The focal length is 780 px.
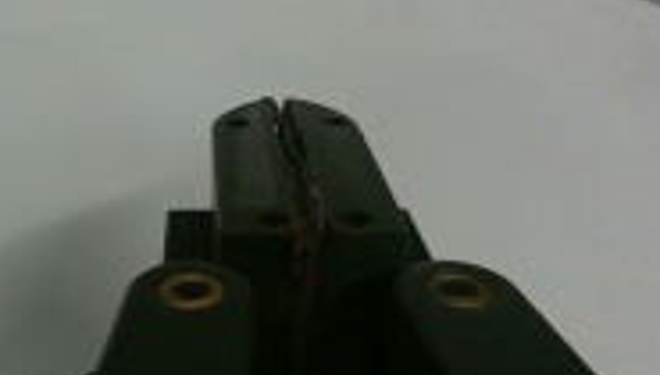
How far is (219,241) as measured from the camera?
0.080 metres

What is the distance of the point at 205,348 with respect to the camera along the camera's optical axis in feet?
0.215

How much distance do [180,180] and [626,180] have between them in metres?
0.099

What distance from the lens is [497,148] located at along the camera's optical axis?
0.586 feet

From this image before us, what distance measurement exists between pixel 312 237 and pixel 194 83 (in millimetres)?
91

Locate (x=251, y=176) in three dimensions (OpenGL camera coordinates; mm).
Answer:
(-9, 1, -90)

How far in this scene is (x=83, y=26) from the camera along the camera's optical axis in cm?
16.5

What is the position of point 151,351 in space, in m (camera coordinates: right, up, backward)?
(-0.015, -0.014, -0.064)

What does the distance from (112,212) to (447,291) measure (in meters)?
0.086

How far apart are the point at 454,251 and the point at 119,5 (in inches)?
3.56

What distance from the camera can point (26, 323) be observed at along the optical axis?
131 millimetres

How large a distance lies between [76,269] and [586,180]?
0.112 metres

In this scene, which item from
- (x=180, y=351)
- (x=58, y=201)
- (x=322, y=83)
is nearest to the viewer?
(x=180, y=351)

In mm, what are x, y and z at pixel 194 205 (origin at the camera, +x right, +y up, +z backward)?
(-27, -4, -151)

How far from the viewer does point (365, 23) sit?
0.187 m

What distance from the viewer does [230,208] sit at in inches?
3.29

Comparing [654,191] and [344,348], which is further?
[654,191]

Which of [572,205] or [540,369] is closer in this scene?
[540,369]

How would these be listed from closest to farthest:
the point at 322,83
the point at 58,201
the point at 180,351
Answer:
the point at 180,351 → the point at 58,201 → the point at 322,83

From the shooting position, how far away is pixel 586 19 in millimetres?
207

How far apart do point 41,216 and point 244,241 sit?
0.077 m

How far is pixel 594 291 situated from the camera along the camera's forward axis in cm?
16.7
